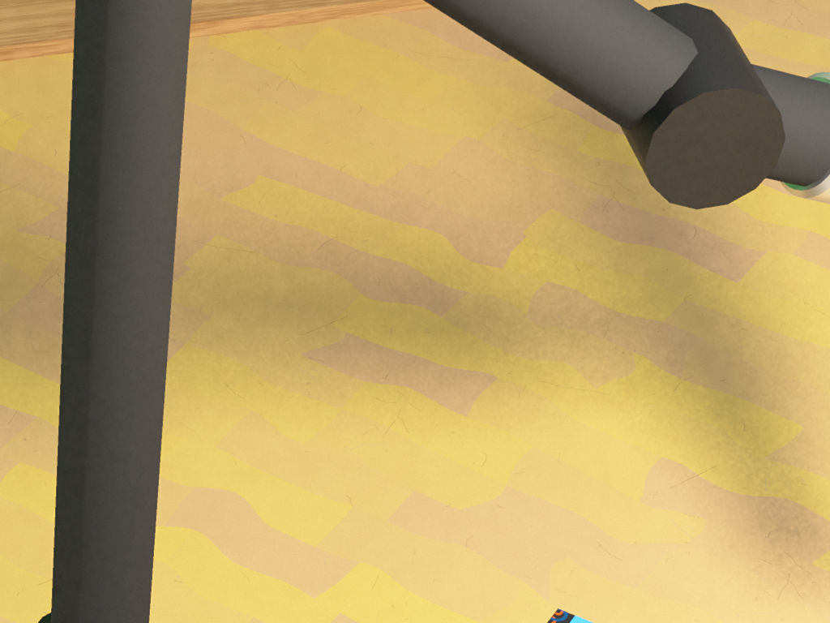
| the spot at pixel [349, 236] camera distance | 195 cm |
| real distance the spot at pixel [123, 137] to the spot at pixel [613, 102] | 21 cm |
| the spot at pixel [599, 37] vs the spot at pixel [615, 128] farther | the spot at pixel [615, 128] |
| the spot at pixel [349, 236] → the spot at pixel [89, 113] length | 74 cm |
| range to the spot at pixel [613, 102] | 124 cm |
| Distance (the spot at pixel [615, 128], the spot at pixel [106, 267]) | 85 cm |
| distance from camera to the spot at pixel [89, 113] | 122 cm |
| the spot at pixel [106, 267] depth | 126 cm |
